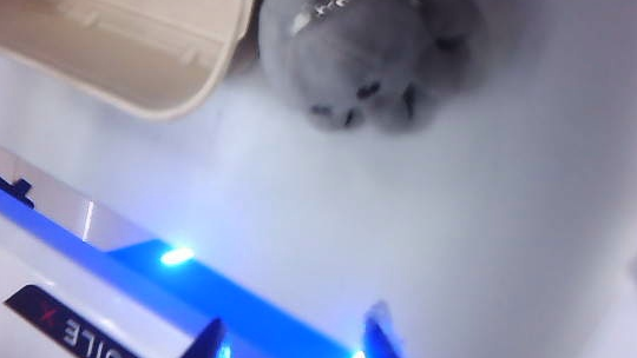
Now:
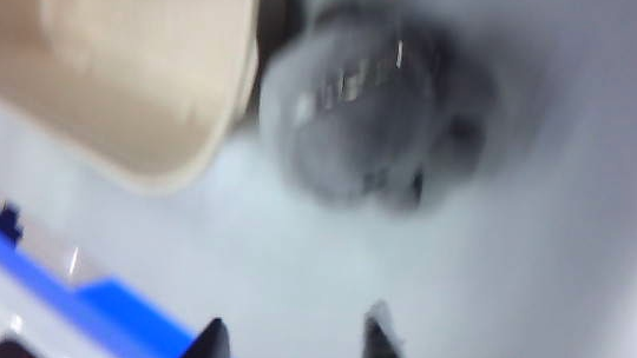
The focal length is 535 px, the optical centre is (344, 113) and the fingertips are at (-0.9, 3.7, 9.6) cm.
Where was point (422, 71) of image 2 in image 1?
out of view
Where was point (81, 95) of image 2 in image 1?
[88, 45]
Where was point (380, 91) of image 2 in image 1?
[368, 4]
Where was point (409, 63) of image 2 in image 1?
out of view
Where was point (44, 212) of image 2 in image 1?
[56, 166]
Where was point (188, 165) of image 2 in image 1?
[193, 97]
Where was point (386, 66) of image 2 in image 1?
out of view
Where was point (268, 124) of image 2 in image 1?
[267, 45]
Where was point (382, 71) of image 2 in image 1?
out of view
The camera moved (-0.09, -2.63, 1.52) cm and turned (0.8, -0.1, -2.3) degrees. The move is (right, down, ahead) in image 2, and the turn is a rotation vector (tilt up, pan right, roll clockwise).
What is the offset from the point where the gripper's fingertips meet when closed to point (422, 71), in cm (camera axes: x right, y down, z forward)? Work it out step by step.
Match in image 1: out of view, so can't triangulate
Depth ≈ 17.2 cm
Right of the camera = (x - centre x) × depth / focal length = (422 - 344) × 17.2 / 535 = 2.5 cm
Down from the camera = (y - centre y) × depth / focal length = (71 - 113) × 17.2 / 535 = -1.4 cm
Offset = (right, down, depth) - fingertips = (2.5, -1.4, 17.2) - (-0.9, 3.7, 9.6) = (3.4, -5.1, 7.6) cm
Would the fingertips close on that exact spot? no
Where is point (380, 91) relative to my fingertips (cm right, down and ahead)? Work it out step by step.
Match in image 1: (368, 4)
Lens distortion: small
Without the rotation = (368, 4) rotated by (-0.8, 0.1, 2.3) degrees = (373, 13)
Disparity in y = 13 - 91 = -78 px
Pixels from centre = 13 - 113 = -100 px
Depth = (focal length × move down - pixels from centre × move ahead) / disparity = (535 × (-2.63) - (-100) × 1.52) / (-78) = (-1407.05 - (-152)) / (-78) = -1255.05 / (-78) = 16.1 cm
Right of the camera = (x - centre x) × depth / focal length = (380 - 344) × 16.1 / 535 = 1.1 cm
Down from the camera = (y - centre y) × depth / focal length = (91 - 113) × 16.1 / 535 = -0.7 cm
Offset = (right, down, depth) - fingertips = (1.1, -0.7, 16.1) - (-0.9, 3.7, 9.6) = (2.0, -4.4, 6.5) cm
Would the fingertips close on that exact spot? no
